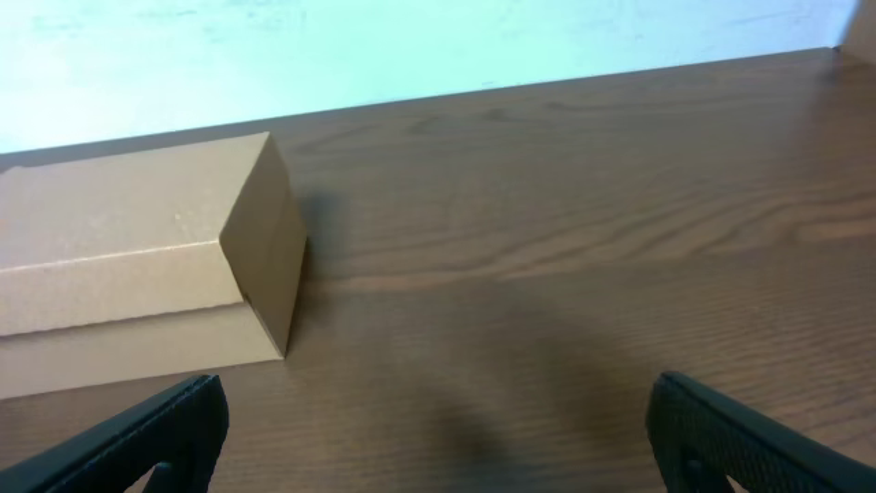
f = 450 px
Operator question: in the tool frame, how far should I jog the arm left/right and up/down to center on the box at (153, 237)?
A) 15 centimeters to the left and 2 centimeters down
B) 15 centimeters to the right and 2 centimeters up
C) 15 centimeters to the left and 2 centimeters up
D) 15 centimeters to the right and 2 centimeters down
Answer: A) 15 centimeters to the left and 2 centimeters down
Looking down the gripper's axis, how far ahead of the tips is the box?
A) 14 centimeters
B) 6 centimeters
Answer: A) 14 centimeters
